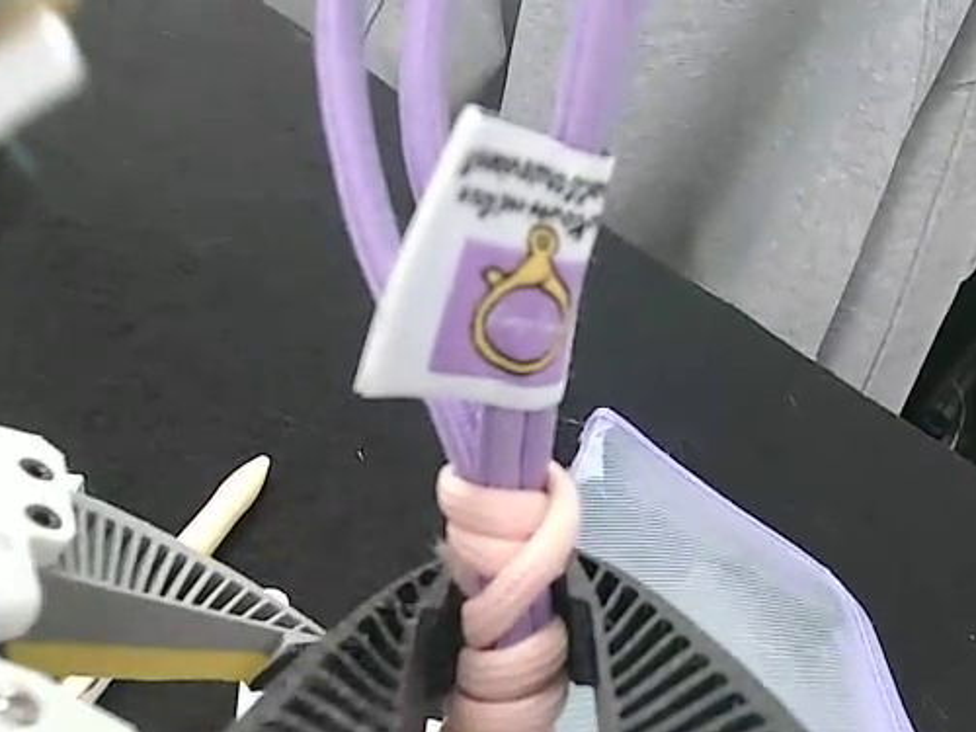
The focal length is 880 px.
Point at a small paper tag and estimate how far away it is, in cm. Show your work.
Location: (473, 323)
Opposite edges: (455, 396), (534, 133)
Span in the image = √((534 - 455)² + (396 - 133)²) = 275 px
True span ≈ 2.9 cm
Distance = focal length · true span / span in the image = 880 · 2.9 / 275 = 9.3 cm
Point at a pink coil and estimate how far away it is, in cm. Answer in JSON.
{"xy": [508, 537], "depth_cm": 11.9}
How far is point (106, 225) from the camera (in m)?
0.353
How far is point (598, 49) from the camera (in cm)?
9.1
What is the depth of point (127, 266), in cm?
34.1
